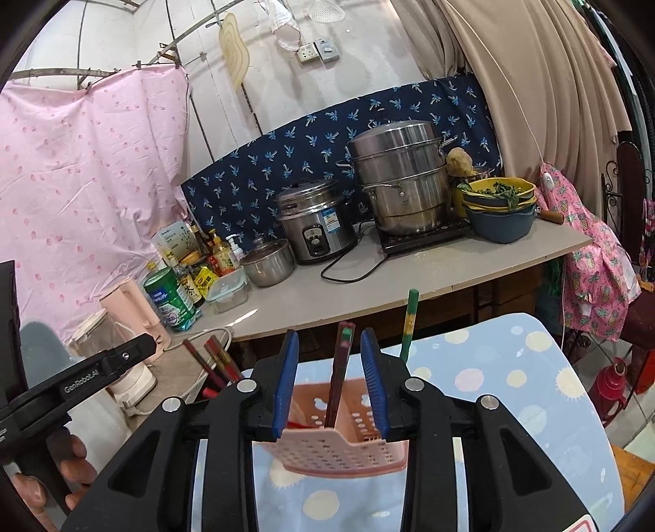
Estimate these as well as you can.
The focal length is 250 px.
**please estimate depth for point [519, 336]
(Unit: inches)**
14in.

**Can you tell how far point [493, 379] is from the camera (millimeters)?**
310mm.

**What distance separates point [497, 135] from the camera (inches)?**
29in.

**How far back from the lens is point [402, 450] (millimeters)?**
242mm.

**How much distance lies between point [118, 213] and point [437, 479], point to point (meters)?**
1.10m.

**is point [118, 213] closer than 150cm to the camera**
Yep.

